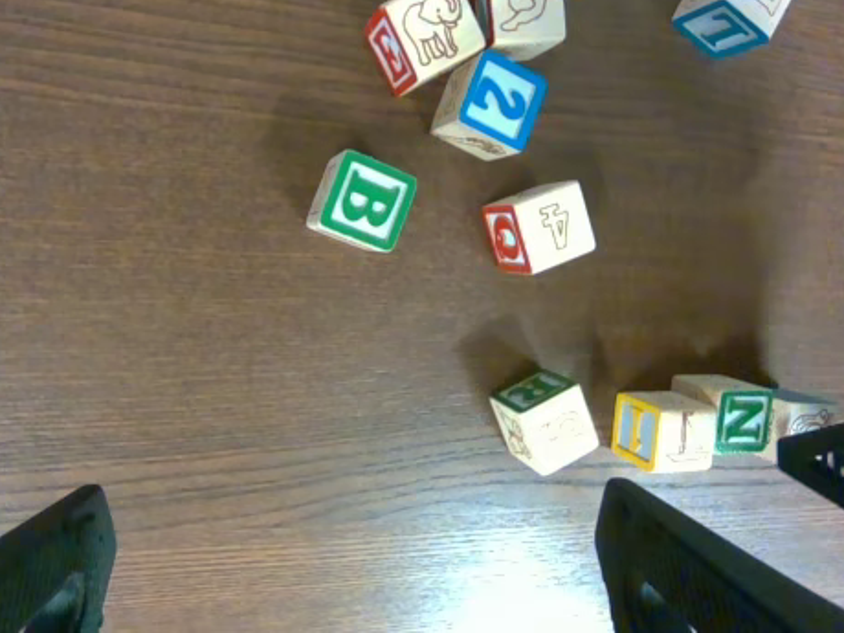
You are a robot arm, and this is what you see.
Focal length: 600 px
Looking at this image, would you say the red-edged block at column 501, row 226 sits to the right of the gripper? yes
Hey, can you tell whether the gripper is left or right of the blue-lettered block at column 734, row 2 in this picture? left
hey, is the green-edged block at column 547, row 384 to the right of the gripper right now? yes
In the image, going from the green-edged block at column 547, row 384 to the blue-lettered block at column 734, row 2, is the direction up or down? up
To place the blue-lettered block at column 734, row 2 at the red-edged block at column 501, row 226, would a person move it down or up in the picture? down
